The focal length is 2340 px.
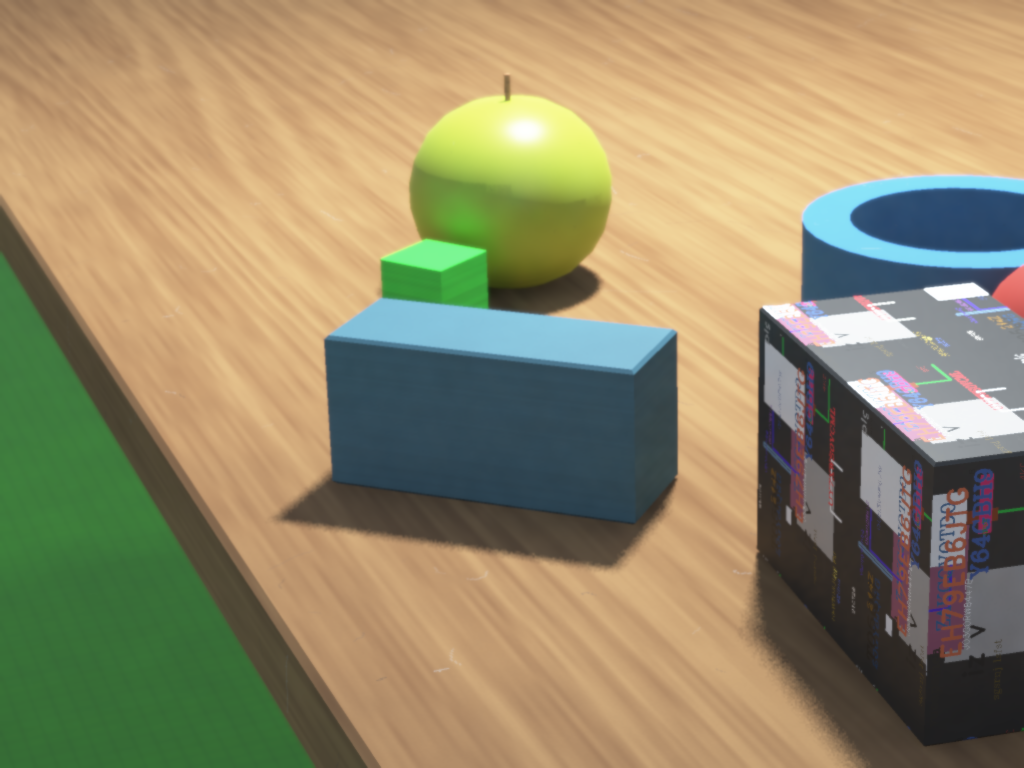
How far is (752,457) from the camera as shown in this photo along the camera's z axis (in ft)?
2.364

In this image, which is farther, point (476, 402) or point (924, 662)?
point (476, 402)

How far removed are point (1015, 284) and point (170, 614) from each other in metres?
1.849

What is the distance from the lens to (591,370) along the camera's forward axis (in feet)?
2.174

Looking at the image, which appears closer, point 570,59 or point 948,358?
point 948,358

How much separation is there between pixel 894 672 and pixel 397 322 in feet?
0.683

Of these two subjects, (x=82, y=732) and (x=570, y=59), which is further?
(x=82, y=732)

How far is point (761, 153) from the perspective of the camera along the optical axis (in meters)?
1.054

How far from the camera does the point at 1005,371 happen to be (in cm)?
57.8

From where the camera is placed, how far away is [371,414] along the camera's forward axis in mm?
696

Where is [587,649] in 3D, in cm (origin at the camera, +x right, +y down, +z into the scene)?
(2.0, 6.9, 60.3)

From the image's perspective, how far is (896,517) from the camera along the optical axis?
0.551 m

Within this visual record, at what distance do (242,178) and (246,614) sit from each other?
1.358 ft

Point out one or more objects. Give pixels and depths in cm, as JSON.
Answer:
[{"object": "box", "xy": [903, 494], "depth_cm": 54.5}]

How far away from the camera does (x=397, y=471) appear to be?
700 millimetres

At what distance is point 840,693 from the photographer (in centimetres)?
57.7

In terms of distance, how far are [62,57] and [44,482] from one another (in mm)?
1580

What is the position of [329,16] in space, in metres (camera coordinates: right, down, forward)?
(-0.107, -0.215, 1.366)
